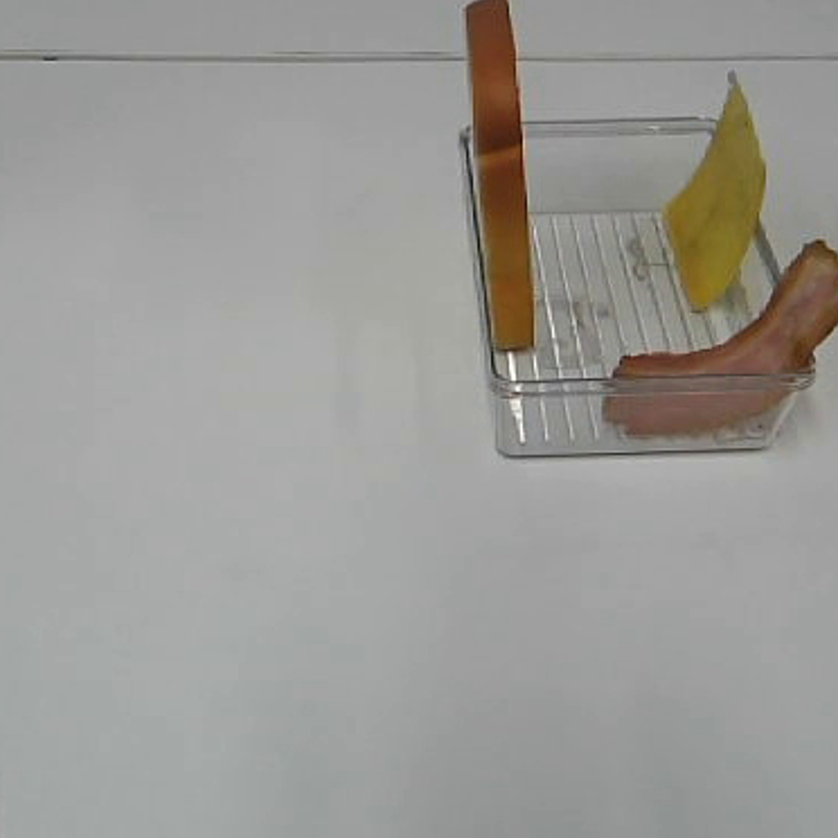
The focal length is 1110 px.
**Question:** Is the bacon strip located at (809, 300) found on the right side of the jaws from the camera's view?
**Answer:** yes

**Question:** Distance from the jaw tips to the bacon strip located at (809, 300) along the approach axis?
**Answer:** 344 mm

